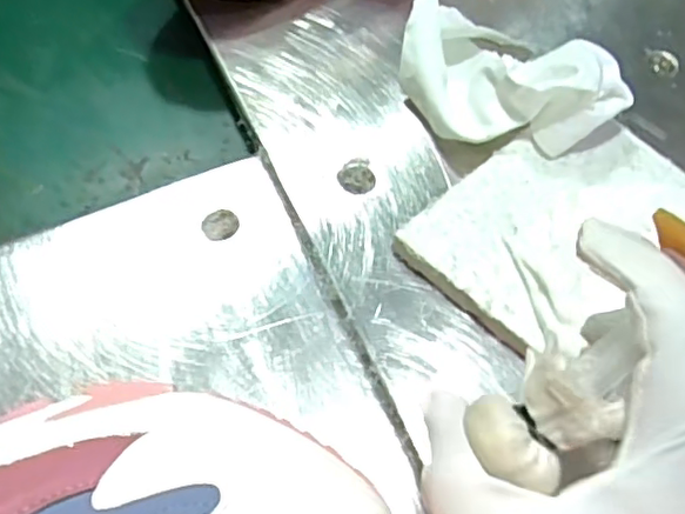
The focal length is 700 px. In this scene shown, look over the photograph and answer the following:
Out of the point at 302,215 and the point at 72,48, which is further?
the point at 72,48

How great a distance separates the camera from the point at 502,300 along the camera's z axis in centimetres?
30.7

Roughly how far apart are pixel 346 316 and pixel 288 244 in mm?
48

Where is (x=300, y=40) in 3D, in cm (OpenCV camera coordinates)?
(-2.5, -13.0, 42.3)

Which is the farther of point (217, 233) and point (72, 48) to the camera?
point (72, 48)

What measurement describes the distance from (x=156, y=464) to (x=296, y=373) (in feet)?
0.363

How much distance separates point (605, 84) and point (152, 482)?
266 mm

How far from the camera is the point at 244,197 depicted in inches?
14.04

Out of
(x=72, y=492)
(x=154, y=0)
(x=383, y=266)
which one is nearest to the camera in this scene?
(x=72, y=492)

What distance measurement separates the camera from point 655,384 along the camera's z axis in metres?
0.176

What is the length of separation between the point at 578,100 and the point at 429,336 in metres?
0.136

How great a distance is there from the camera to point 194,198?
357mm

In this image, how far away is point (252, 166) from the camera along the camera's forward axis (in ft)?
1.201

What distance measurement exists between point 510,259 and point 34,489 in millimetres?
207

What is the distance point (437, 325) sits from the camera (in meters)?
0.317

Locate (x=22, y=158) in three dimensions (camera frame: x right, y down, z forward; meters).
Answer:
(-0.179, -0.056, 0.409)

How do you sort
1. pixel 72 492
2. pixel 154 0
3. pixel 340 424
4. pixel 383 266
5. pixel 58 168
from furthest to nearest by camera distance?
pixel 154 0, pixel 58 168, pixel 383 266, pixel 340 424, pixel 72 492

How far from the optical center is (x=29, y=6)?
0.462 metres

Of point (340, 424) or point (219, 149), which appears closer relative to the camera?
point (340, 424)

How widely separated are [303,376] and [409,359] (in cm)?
4.7

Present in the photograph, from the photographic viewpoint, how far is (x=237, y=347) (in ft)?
1.032

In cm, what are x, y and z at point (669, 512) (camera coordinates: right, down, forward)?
(8.1, 6.4, 16.9)

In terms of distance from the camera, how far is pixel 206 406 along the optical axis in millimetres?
224
